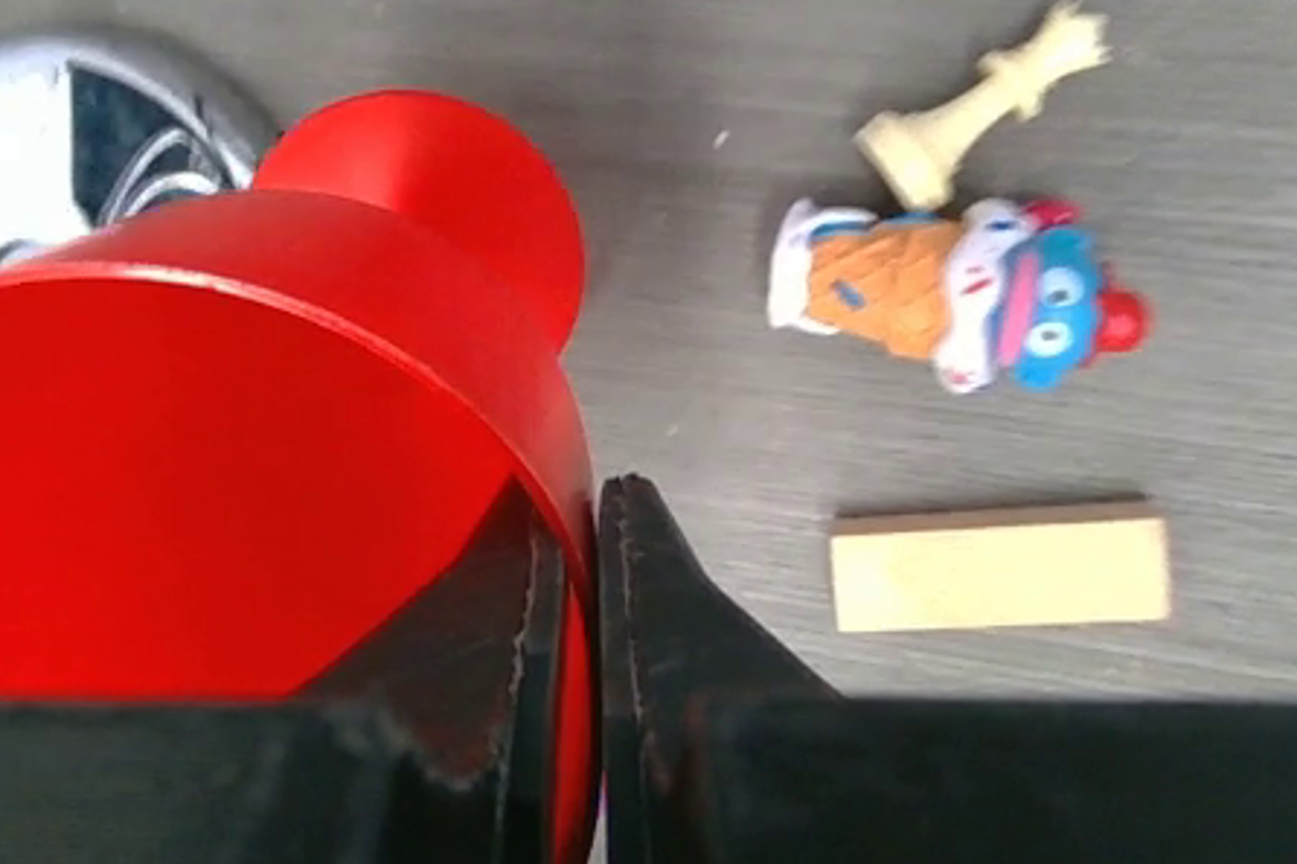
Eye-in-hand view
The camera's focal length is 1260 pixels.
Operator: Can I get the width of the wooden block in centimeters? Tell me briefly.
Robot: That'd be about 2.6 centimetres.
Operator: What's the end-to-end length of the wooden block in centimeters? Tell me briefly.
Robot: That's around 7.4 centimetres.
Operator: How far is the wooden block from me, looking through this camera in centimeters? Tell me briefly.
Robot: Its depth is about 29.0 centimetres.
